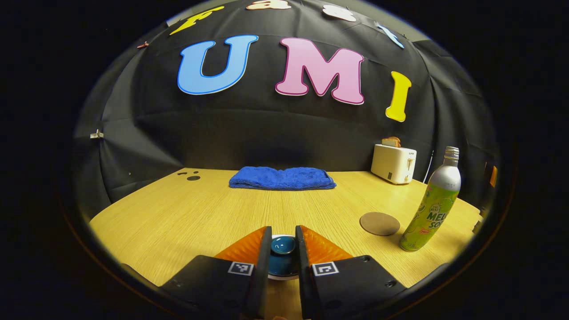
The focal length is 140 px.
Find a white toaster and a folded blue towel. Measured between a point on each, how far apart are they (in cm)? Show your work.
White toaster: pixel (393, 163), depth ≈ 42.5 cm
Folded blue towel: pixel (282, 178), depth ≈ 46.0 cm
Offset across the image ≈ 43.2 cm
Depth offset = 46.0 - 42.5 = 3.5 cm
Straight-line distance = √(offset across the image² + depth offset²) = √(43.2² + 3.5²) = 43.3 cm
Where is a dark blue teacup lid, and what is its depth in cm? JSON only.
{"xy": [283, 246], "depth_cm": 10.8}
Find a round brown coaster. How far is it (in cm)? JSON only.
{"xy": [379, 224], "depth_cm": 20.1}
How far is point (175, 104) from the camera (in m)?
0.390
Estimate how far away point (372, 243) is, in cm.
15.4
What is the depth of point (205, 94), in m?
0.400
